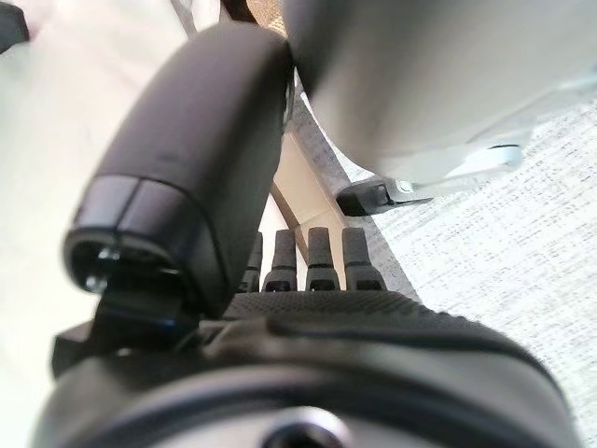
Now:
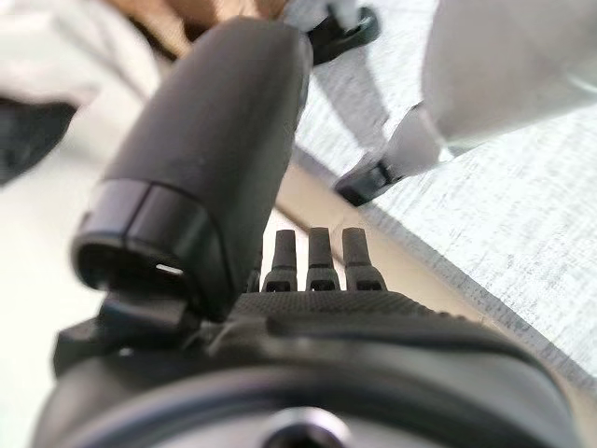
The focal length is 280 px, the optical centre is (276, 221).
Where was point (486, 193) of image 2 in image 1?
[480, 249]
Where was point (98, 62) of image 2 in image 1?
out of view
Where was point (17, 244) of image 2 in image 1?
[24, 110]
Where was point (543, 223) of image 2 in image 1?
[523, 298]
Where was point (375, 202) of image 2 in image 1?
[373, 217]
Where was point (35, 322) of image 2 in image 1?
[14, 177]
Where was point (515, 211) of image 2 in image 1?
[501, 276]
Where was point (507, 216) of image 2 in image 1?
[492, 278]
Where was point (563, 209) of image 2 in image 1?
[549, 292]
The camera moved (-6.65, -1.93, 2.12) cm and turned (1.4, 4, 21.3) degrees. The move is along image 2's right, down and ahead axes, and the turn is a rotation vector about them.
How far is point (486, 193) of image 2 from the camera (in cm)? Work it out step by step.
In image 1: (480, 249)
Lens distortion: small
With the camera's turn undone = (480, 249) rotated by (-1.4, -4, -21.3) degrees = (449, 185)
Parallax in x = 449 − 486 = -37 px
Pixels from centre = 449 − 276 = 173 px
Depth = (focal length × move right − pixels from centre × move ahead) ÷ parallax = (280 × (-6.65) − 173 × 2.12) ÷ (-37) = (-1862 − 366.76) ÷ (-37) = -2228.76 ÷ (-37) = 60.2 cm
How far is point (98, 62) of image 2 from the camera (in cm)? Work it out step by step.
In image 1: out of view, so can't triangulate
Estimated depth ≈ 33.8 cm
